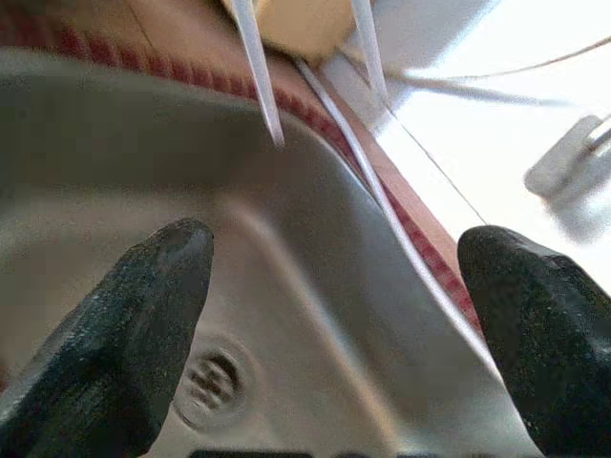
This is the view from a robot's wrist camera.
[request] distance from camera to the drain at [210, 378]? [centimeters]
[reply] Roughly 33.1 cm from the viewpoint.
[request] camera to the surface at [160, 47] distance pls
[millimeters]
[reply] It's about 290 mm away.
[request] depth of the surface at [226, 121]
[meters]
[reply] Its depth is about 0.354 m.
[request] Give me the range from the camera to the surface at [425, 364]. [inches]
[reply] 13.8 in or so.
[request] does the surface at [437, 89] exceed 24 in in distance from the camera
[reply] no
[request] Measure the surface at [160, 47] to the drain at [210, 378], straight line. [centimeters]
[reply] I'd say 27.5 cm.
